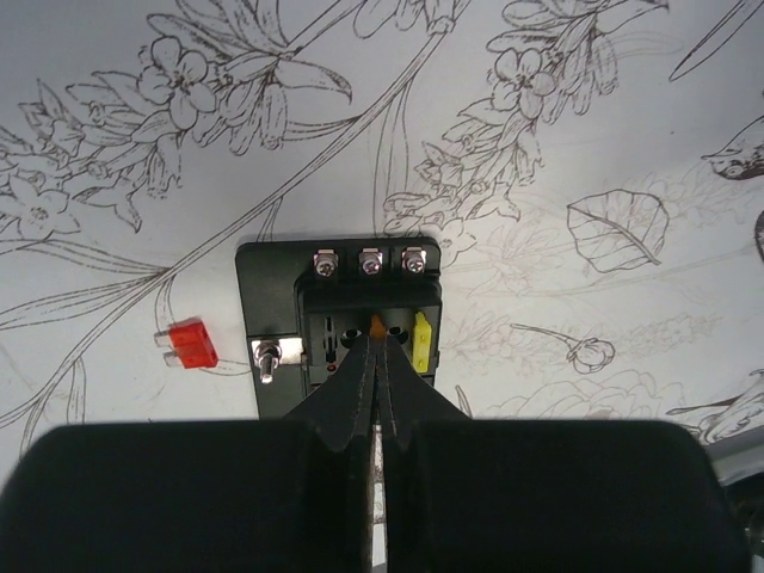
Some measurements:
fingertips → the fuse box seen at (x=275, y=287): 3.9 centimetres
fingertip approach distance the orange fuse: 0.8 centimetres
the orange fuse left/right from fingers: 0.4 centimetres to the right
